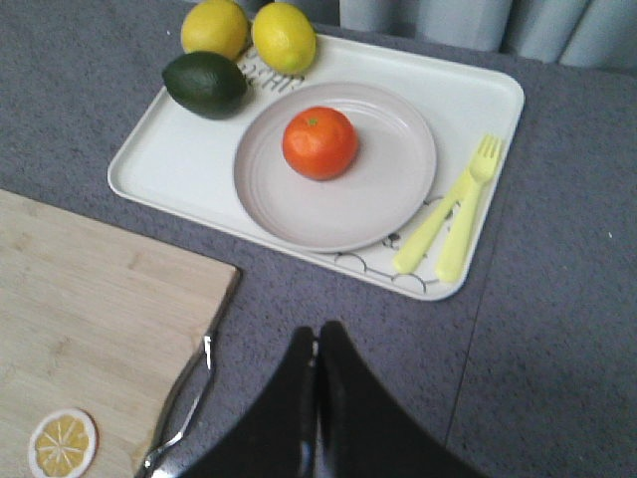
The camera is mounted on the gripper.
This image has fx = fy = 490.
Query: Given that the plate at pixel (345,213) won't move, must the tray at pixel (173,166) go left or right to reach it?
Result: right
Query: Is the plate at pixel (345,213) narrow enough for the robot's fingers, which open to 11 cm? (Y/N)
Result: N
